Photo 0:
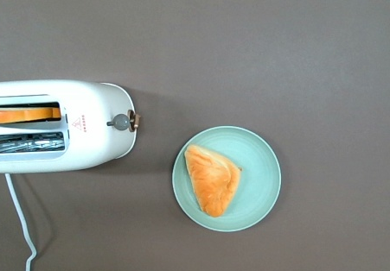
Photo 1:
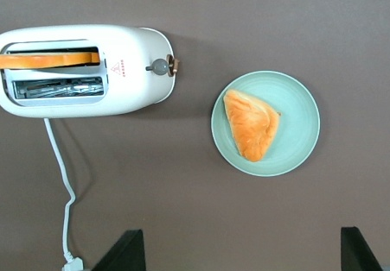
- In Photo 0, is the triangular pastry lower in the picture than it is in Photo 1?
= yes
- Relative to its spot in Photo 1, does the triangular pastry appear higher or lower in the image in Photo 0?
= lower
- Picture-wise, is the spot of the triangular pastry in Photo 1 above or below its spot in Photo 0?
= above
